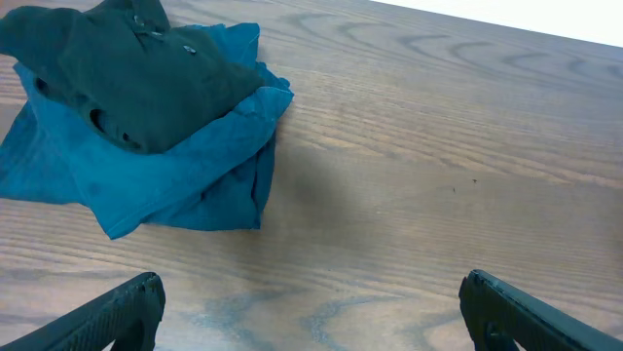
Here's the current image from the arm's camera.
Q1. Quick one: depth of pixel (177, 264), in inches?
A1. approx. 13.2 inches

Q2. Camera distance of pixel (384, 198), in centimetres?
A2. approx. 40.6 centimetres

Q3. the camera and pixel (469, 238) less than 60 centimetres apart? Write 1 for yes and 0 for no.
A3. 1

